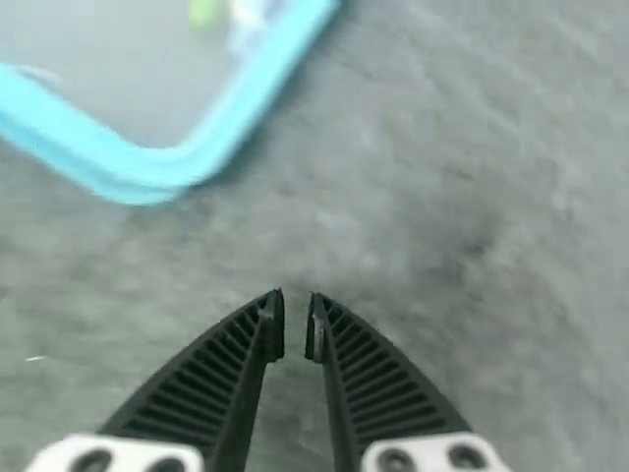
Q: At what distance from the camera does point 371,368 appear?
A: Somewhere near 10.0 cm.
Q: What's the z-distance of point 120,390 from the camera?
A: Its depth is about 13.2 cm.
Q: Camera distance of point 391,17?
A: Around 18.0 cm.
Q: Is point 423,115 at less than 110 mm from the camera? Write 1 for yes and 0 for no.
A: 0
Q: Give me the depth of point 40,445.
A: About 12.5 cm.
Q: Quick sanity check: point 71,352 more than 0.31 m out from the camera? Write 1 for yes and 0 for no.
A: 0
